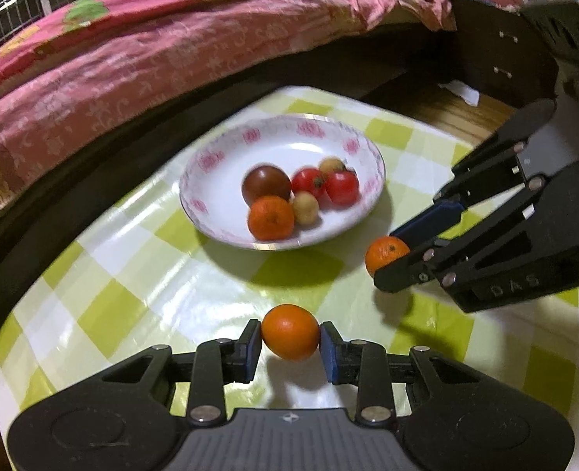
Measure the straight-line distance from the pink quilt @ (131, 67) to the small orange @ (291, 331).
a. 12.3 inches
b. 5.9 inches
a
I'd like the distance from the camera to the small orange @ (291, 331).
a. 2.8 inches
b. 5.4 inches
b
Let me know the depth of the pink quilt @ (131, 67).
a. 9.7 inches
b. 3.0 inches
c. 17.4 inches
d. 5.4 inches
a
camera to the point at (227, 66) distance pls
a. 3.2 inches
b. 6.5 inches
c. 13.3 inches
c
I'd like to know which is nearer the camera: the point at (280, 348) or the point at (227, 320).
a. the point at (280, 348)
b. the point at (227, 320)
a
For this image, determine the depth of the point at (190, 85).
a. 7.4 inches
b. 12.3 inches
b
